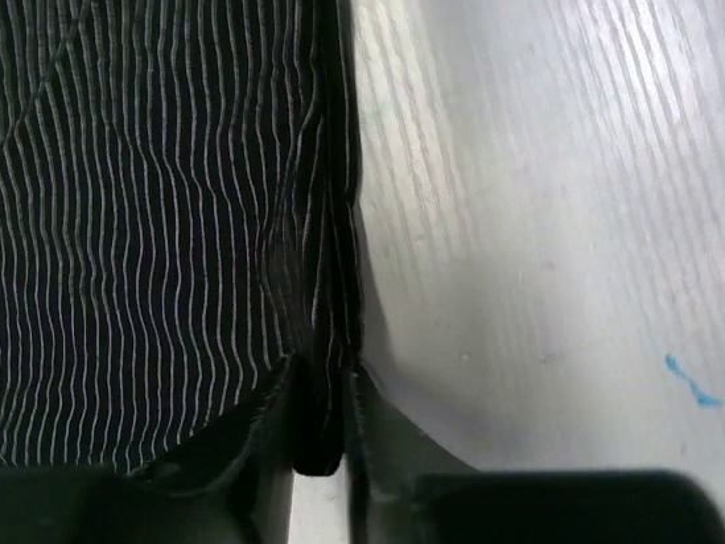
If I'm looking through this camera, how far away is the black pinstriped underwear seen at (x=119, y=219) (millimetres)? Roughly 166 millimeters.
Tell me the distance between the camera and the spot at (x=660, y=40). (in millimetres) Depth: 116 millimeters.
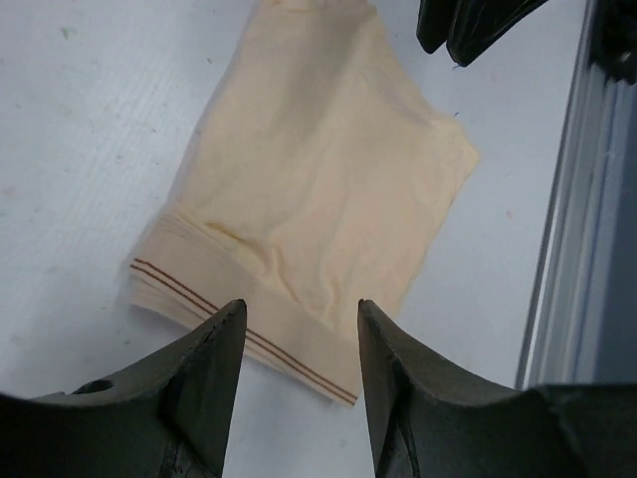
If I'm looking through this camera, how far away is the spot at (x=578, y=367) (millimetres)? Roughly 364 millimeters.
Tell me the distance between the camera and the white table seen at (x=80, y=149). (in millimetres) Depth: 185 millimeters.
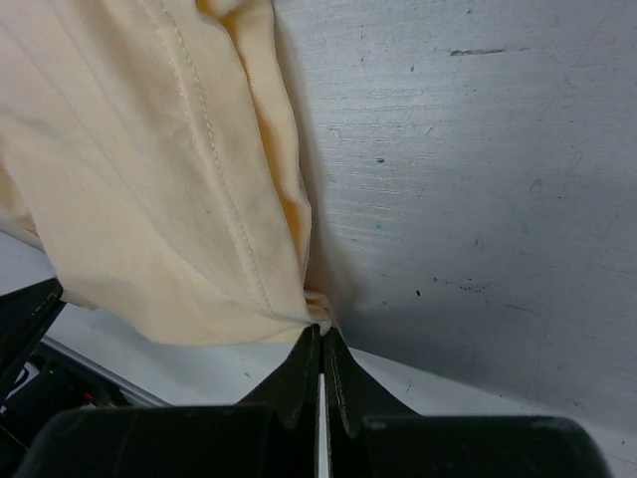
If I'm looking through this camera, how far away is the underwear seen at (x=150, y=179) (millimetres)? Roughly 116 millimeters.
Tell me the distance between the camera and the spot at (x=464, y=72). (in millimetres) Depth: 73 millimeters.
